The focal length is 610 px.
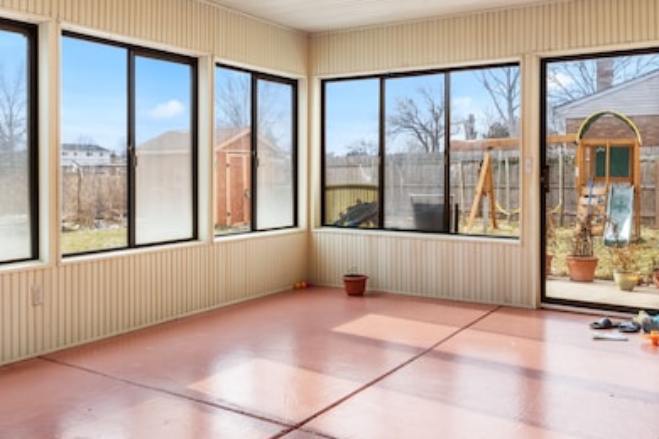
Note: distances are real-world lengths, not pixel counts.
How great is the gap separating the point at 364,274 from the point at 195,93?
9.20 ft

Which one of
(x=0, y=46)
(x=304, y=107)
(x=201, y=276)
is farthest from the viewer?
(x=304, y=107)

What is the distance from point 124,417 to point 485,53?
480 centimetres

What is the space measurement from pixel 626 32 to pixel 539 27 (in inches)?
31.2

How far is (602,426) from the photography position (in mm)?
3363

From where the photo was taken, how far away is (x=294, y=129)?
7.46 meters

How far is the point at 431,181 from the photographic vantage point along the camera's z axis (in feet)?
22.6

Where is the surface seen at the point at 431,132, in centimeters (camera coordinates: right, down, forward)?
(115, -98, 684)

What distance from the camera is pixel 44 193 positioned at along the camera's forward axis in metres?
4.74

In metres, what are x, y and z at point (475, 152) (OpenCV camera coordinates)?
(1.59, -0.73, 6.59)

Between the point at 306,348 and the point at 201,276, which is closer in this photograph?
the point at 306,348

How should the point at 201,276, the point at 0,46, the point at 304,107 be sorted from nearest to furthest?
the point at 0,46
the point at 201,276
the point at 304,107

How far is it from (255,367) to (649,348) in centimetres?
302

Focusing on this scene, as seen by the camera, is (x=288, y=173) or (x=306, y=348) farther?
(x=288, y=173)

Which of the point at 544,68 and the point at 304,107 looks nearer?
the point at 544,68

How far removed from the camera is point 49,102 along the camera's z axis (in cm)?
467

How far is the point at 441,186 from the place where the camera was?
268 inches

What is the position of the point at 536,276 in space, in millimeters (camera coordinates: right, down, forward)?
(2077, 560, 6166)

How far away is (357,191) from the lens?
7349mm

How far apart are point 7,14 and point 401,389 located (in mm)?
3792

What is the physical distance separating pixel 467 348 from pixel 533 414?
1.27 m

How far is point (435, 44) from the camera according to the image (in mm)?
6537

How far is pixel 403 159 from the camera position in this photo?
23.1 ft
